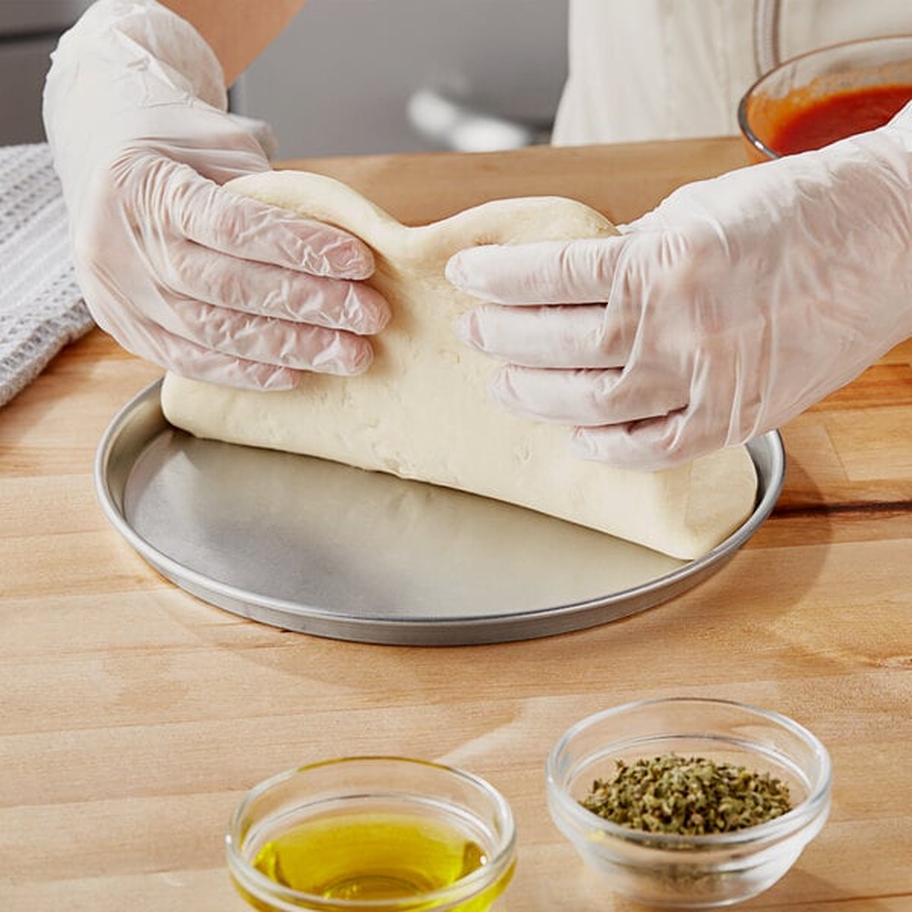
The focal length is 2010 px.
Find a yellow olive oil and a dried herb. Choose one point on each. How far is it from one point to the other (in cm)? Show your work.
Yellow olive oil: pixel (370, 858), depth: about 62.1 cm
Dried herb: pixel (687, 795), depth: about 62.5 cm
Difference across the image: about 10.0 cm
Depth difference = 62.5 - 62.1 = 0.4 cm
Distance = sqrt(difference across the image^2 + depth difference^2) = sqrt(10.0^2 + 0.4^2) = 10.0 cm
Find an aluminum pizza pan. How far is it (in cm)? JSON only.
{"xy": [376, 540], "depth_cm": 81.7}
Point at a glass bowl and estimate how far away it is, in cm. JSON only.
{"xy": [677, 853], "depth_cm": 59.8}
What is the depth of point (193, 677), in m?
0.736
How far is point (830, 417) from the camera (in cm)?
91.0
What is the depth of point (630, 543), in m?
0.809
